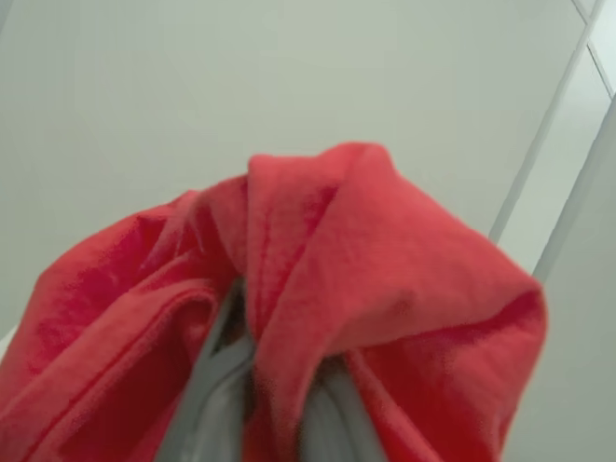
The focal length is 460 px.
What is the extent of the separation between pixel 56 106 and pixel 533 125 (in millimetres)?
1092

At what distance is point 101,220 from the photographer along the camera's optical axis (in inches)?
20.81

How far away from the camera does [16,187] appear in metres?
0.461

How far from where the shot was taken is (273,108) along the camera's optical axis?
64.9cm

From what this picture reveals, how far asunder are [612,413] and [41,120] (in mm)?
999

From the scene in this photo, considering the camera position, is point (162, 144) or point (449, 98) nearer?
point (162, 144)

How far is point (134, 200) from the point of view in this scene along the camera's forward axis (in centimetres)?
55.2

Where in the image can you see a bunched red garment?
(398, 258)

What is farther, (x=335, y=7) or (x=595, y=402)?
(x=595, y=402)

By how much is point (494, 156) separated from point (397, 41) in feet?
1.502

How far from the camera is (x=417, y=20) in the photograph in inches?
30.74

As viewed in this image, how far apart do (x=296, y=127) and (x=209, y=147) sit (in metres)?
0.148

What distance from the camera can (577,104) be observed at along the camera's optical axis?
1098 mm

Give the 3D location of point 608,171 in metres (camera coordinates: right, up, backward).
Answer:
(0.554, 0.109, -0.883)

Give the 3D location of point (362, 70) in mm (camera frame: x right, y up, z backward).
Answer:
(84, 251, -739)

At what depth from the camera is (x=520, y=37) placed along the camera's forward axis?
1007 millimetres

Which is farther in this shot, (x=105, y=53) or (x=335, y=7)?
(x=335, y=7)

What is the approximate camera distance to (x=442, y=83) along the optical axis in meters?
0.880
